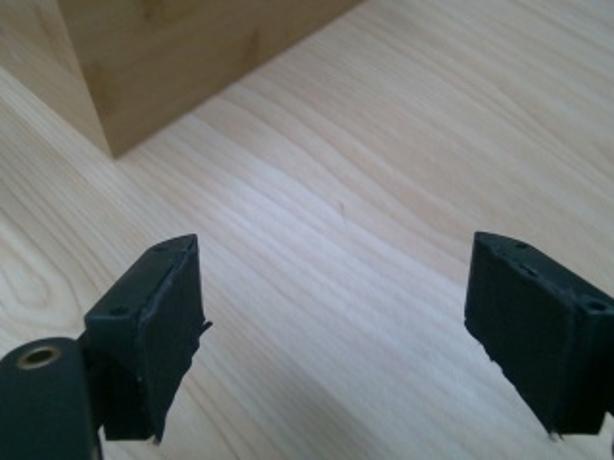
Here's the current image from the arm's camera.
i need the depth for the box located at (116, 66)
Reply in plain English.
Answer:
Measured from the camera, the box located at (116, 66) is 0.14 m away.
Tell me the distance from the viewpoint to the spot at (6, 48). Reply in plain English.
Answer:
The distance from the camera to the spot at (6, 48) is 0.17 m.
Now find how far the spot at (6, 48) is from the spot at (104, 179). Reply in plain English.
Answer:
The straight-line distance between the spot at (104, 179) and the spot at (6, 48) is 0.07 m.
Report the depth value at the spot at (480, 378). Reply in plain English.
Answer:
The spot at (480, 378) is at a depth of 0.15 m.
Which is at a greater distance from the camera, the spot at (93, 100) or the spot at (104, 179)? Reply in plain English.
Answer:
Of the spot at (93, 100) and the spot at (104, 179), the one farther from the camera is the spot at (104, 179).
Estimate the distance between the camera and the spot at (154, 347). Reply in plain English.
Answer:
The spot at (154, 347) appears at a camera distance of 0.07 m.
What's the depth to the spot at (355, 275)? Reply in plain English.
Answer:
The picture puts the spot at (355, 275) at a depth of 0.16 m.
